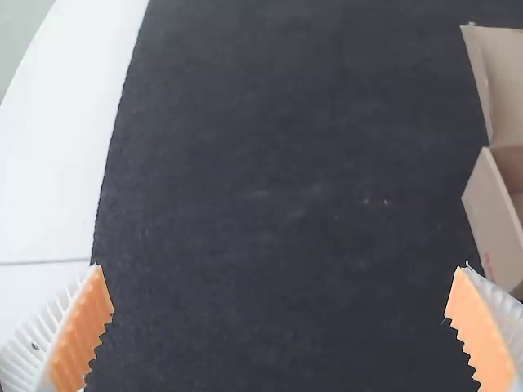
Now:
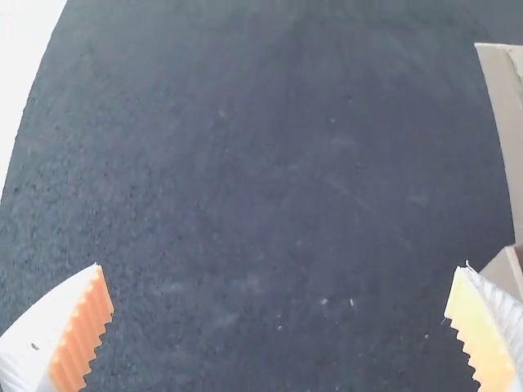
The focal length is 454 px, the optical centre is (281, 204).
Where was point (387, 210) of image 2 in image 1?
[408, 147]
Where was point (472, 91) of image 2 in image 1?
[469, 73]
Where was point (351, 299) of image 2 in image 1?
[385, 199]
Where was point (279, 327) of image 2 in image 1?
[336, 217]
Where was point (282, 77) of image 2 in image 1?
[330, 63]
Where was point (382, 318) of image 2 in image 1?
[407, 214]
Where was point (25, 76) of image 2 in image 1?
[120, 61]
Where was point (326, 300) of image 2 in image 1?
[367, 200]
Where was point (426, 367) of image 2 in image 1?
[441, 249]
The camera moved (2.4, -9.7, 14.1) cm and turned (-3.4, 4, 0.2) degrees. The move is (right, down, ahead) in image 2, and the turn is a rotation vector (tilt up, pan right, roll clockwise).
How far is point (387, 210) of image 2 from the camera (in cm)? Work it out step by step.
Match in image 1: (408, 147)
Lens distortion: too large to triangulate
Estimated depth ≈ 34.5 cm
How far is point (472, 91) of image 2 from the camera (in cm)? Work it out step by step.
Match in image 1: (469, 73)
Lens distortion: too large to triangulate
Estimated depth ≈ 41.3 cm
